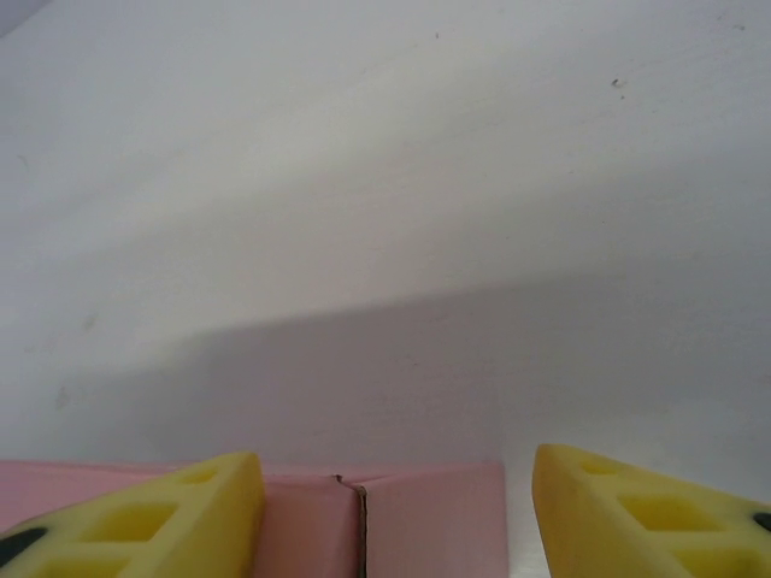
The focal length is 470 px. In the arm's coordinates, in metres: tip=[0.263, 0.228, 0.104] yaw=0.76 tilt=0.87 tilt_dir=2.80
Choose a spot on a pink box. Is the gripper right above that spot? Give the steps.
Pink box: pixel (374, 523)
Spot straight below the gripper: (512, 449)
Offset right in the picture ≈ -0.003 m
Offset up in the picture ≈ -0.011 m
Picture right, in the arm's axes = (cos(yaw), sin(yaw)) = (cos(0.76), sin(0.76)) = (0.725, 0.689)
Picture up, in the arm's axes = (-sin(yaw), cos(yaw)) = (-0.689, 0.725)
Move = offset right · picture right + offset up · picture up = -0.003 · (0.725, 0.689) + (-0.011) · (-0.689, 0.725) = (0.005, -0.010) m
Target = tip + move = (0.263, 0.228) + (0.005, -0.010) = (0.268, 0.218) m
Distance to move = √(0.005² + (-0.010)²) = 0.011 m
Lined up (within 0.02 m)? 0.011 < 0.02, so yes
